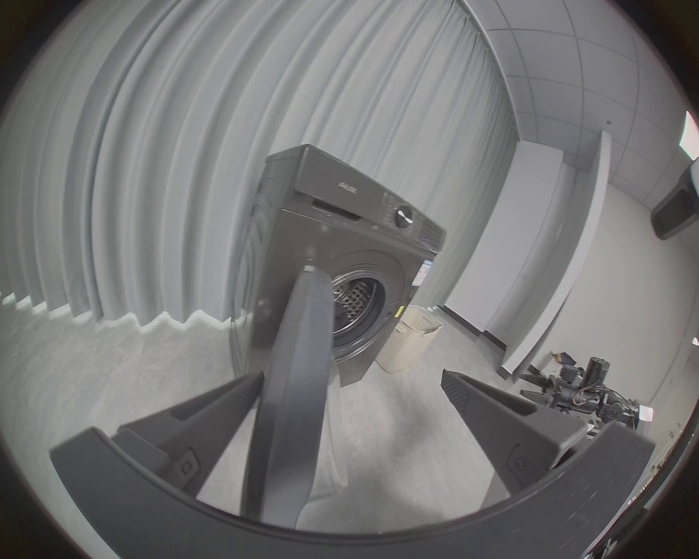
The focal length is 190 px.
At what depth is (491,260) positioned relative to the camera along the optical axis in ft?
7.279

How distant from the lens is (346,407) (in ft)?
2.488

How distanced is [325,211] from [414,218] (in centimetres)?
28.0

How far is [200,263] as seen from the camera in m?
0.716

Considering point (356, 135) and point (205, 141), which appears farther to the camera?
point (356, 135)

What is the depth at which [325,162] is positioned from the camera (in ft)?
1.024

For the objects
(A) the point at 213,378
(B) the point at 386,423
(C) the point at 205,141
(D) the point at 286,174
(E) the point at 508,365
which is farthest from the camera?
(E) the point at 508,365

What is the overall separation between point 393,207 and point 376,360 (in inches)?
37.81

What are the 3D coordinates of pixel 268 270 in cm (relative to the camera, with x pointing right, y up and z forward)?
(-16.0, 1.6, 36.4)

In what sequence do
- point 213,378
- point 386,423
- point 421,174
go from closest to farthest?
point 213,378 < point 386,423 < point 421,174

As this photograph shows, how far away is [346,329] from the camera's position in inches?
28.62

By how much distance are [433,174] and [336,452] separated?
1683 mm

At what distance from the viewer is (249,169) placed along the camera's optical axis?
0.614 meters

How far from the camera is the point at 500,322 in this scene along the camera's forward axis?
2.222 m

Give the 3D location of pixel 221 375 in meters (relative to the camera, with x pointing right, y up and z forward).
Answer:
(-0.526, -0.399, 0.642)

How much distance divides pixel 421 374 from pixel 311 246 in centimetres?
120.3

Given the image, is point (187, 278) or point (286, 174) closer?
point (286, 174)

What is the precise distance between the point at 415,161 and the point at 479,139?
980 millimetres

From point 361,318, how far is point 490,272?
2.432m

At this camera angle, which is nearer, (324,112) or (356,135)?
(324,112)

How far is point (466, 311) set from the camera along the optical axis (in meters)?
2.457

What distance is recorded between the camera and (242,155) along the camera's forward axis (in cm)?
58.5

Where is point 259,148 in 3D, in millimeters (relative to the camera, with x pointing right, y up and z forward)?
(-340, 503, 596)
